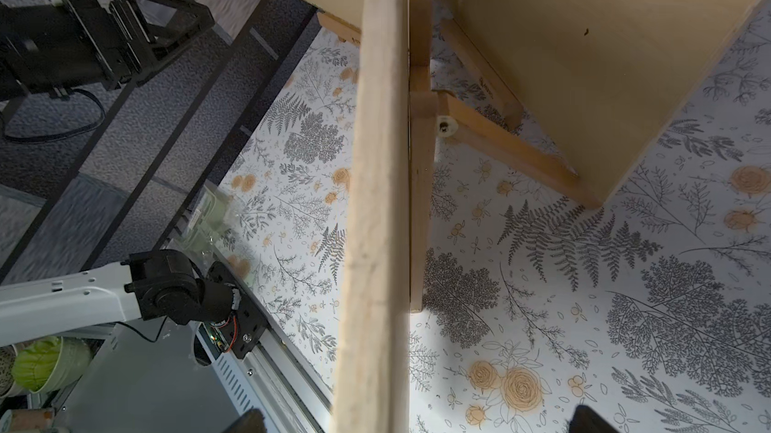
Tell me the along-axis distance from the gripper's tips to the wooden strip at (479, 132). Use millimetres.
173 millimetres.
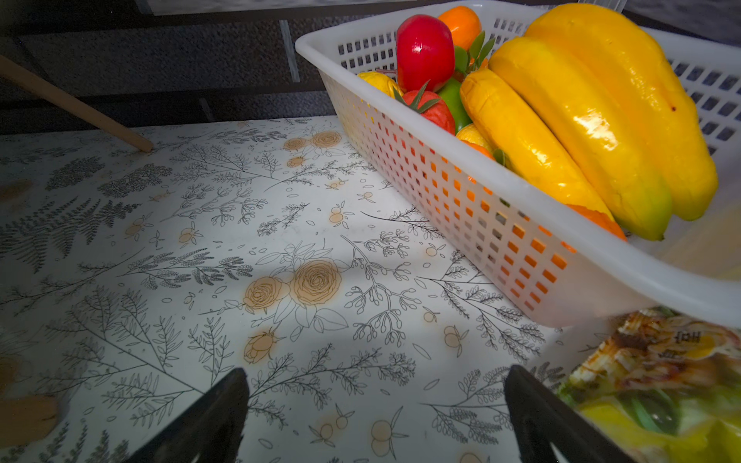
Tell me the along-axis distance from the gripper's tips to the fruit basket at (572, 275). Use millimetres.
32 millimetres.
